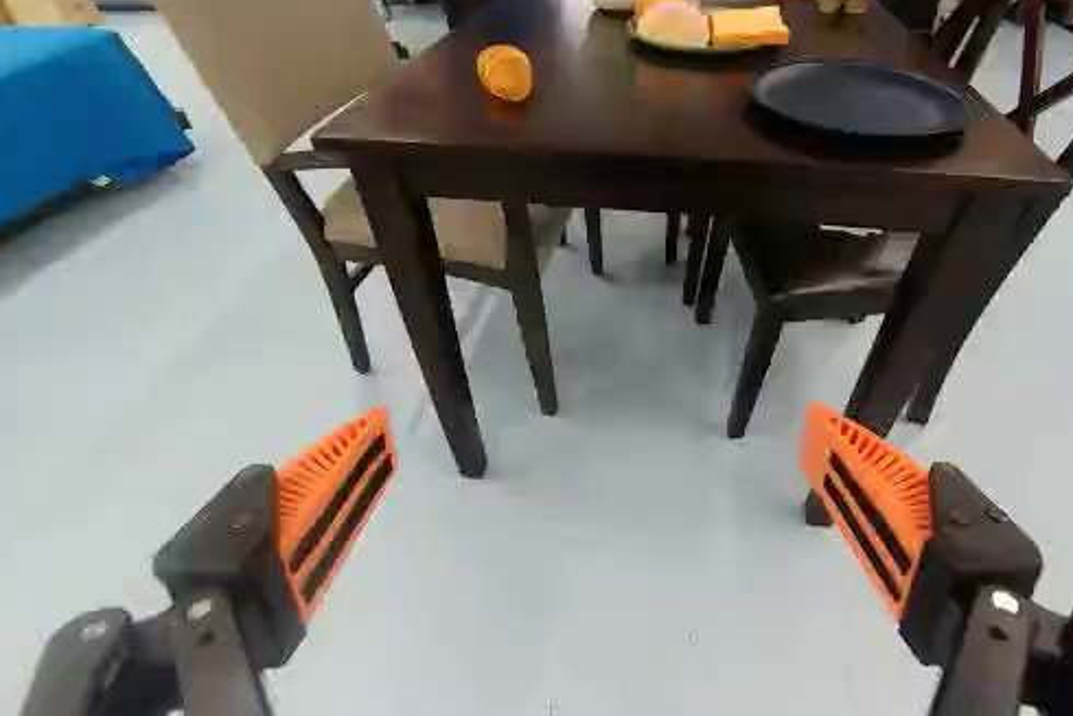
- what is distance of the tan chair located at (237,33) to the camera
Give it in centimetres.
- That's 78.5 centimetres.
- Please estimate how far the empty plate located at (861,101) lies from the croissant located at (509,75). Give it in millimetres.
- I get 430 millimetres.
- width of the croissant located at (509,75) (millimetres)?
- Looks like 70 millimetres.
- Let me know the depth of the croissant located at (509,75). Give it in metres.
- 0.635 metres.
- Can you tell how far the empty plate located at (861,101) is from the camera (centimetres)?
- It's 63.2 centimetres away.
